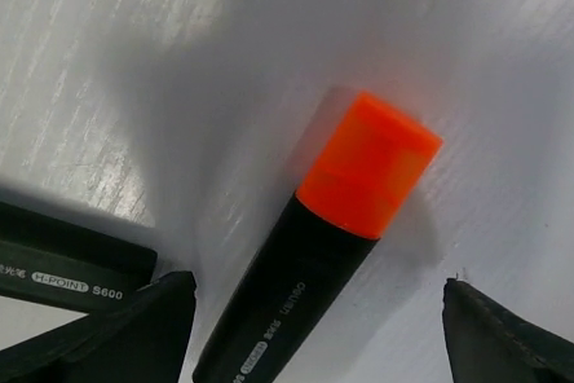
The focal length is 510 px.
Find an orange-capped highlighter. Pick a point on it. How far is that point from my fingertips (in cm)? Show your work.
Where the fingertips would meet: at (315, 289), depth ≈ 14.9 cm
Orange-capped highlighter: at (375, 159), depth ≈ 12.8 cm
Forward = object depth − fingertip depth = 12.8 − 14.9 = -2.1 cm
Right of the fingertips ≈ 1.6 cm
Down from the fingertips ≈ -3.5 cm
Straight-line distance = √(forward² + right² + down²) = √((-2.1)² + 1.6² + (-3.5)²) = 4.4 cm
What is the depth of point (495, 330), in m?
0.101
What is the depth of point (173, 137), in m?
0.134
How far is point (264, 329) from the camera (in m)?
0.142
